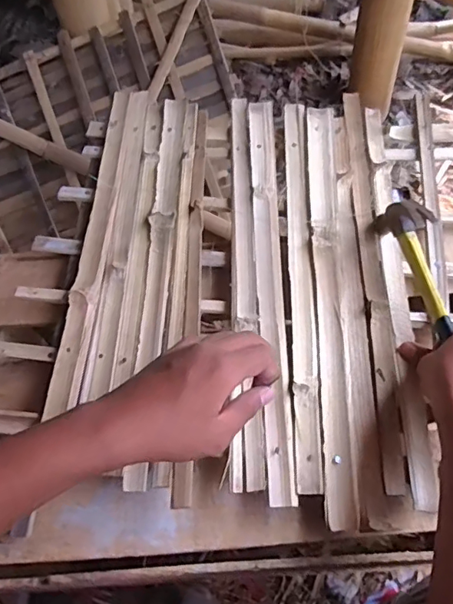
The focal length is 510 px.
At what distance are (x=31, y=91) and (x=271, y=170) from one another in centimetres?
53.1

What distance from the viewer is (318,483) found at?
463 millimetres

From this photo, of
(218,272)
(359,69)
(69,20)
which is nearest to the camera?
(218,272)

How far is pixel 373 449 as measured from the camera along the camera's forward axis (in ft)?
1.573

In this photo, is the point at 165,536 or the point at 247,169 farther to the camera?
the point at 247,169

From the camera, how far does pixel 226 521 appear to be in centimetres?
48.0

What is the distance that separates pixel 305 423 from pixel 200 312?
16.1cm

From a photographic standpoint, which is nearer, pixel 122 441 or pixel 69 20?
pixel 122 441

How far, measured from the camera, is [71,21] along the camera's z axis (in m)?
0.872

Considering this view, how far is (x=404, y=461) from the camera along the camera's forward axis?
47.4 cm

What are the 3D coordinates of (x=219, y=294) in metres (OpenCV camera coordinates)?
(-0.007, -0.008, 0.587)

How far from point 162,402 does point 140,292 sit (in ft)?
0.732

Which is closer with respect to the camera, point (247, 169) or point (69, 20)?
point (247, 169)

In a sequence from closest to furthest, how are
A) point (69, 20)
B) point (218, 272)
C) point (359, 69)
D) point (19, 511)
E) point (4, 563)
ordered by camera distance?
point (19, 511) < point (4, 563) < point (218, 272) < point (69, 20) < point (359, 69)

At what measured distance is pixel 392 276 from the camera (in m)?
0.567

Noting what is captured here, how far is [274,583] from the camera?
29.61 inches

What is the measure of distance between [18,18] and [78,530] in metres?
1.397

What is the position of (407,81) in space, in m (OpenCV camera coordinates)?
(0.428, -0.522, 1.214)

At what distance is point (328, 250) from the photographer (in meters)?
0.583

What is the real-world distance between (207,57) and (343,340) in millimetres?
606

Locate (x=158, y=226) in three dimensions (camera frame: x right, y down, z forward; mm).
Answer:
(-80, -89, 601)

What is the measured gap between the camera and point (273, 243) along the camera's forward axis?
592mm

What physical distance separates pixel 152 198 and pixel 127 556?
1.291ft
